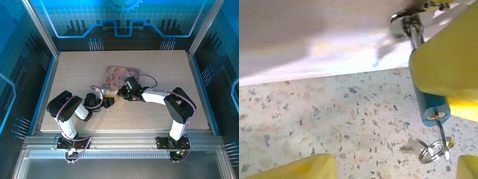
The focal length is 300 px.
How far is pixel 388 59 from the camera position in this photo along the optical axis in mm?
172

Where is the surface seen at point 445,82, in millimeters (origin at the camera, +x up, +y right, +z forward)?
(2, 30, 100)

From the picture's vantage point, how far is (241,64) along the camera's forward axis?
11.4 centimetres

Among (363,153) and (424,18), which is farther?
(363,153)

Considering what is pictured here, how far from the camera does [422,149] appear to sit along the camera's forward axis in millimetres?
171

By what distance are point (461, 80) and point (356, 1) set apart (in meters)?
0.04

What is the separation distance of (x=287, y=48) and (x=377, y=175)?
7.6 centimetres

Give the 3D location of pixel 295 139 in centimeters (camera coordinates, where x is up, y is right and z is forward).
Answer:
(-2.1, -2.7, 13.5)

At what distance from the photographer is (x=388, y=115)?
170 millimetres

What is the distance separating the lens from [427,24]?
13.5 centimetres

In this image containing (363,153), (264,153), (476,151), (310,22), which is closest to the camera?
(310,22)

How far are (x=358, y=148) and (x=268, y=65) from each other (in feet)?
0.20

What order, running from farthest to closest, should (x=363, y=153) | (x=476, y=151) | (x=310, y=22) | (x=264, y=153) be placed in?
(x=476, y=151), (x=363, y=153), (x=264, y=153), (x=310, y=22)

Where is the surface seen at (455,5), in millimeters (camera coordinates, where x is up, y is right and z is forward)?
(39, 45, 131)

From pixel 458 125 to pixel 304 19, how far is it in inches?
5.59

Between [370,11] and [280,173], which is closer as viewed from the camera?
[280,173]

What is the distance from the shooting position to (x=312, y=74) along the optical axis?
0.15m

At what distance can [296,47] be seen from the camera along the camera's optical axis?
116 millimetres

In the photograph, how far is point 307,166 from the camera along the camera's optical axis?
0.09 m

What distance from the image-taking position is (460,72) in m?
0.10

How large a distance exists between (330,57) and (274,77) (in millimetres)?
26
